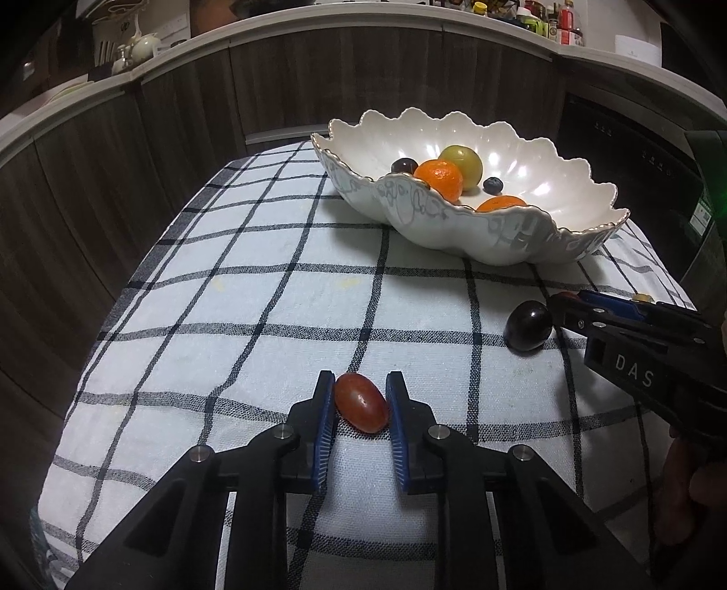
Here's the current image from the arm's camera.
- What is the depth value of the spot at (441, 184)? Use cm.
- The spot at (441, 184) is at a depth of 20.2 centimetres.
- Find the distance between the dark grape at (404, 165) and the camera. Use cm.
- In camera coordinates, the dark grape at (404, 165) has a depth of 24.1 centimetres.
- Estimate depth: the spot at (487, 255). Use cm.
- The spot at (487, 255) has a depth from the camera of 14.7 centimetres.
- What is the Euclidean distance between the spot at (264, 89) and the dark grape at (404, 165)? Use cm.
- The distance separating the spot at (264, 89) and the dark grape at (404, 165) is roughly 66.0 centimetres.
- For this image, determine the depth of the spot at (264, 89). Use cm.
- The spot at (264, 89) sits 57.1 centimetres from the camera.
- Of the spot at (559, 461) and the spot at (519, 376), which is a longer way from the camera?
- Between the spot at (559, 461) and the spot at (519, 376), the greater distance from the camera belongs to the spot at (519, 376).
